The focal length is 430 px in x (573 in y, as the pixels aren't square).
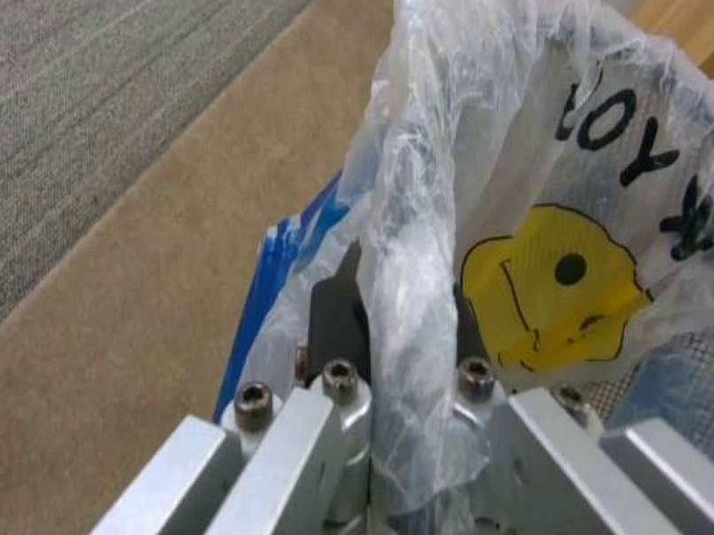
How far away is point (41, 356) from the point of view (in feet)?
1.434

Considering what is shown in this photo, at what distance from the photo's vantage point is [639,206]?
0.644 feet

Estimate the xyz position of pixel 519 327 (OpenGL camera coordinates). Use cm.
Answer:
(8.9, -2.5, -24.2)

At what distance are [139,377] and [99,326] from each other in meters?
0.063

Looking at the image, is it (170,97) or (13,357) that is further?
(170,97)

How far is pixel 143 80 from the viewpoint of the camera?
0.642 metres

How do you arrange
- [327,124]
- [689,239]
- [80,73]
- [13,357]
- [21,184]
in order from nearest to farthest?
[689,239]
[13,357]
[21,184]
[80,73]
[327,124]

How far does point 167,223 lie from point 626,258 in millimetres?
520

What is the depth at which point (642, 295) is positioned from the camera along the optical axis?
8.43 inches

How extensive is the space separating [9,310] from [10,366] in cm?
5.1

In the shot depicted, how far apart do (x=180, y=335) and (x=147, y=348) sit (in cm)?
3.8

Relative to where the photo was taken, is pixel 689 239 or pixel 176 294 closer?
pixel 689 239

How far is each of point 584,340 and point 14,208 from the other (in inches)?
22.90

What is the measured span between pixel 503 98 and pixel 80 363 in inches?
18.54

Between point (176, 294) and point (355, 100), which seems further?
point (355, 100)

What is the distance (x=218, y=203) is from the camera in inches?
24.05

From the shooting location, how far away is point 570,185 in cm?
20.1

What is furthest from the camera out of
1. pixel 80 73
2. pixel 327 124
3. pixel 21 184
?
pixel 327 124

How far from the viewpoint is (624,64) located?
0.176 meters

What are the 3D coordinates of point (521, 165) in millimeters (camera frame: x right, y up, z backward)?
(73, 34, -197)

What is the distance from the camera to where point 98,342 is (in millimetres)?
467

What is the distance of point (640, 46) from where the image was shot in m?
0.175

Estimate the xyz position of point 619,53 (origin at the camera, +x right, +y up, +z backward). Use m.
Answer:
(0.103, 0.063, -0.176)
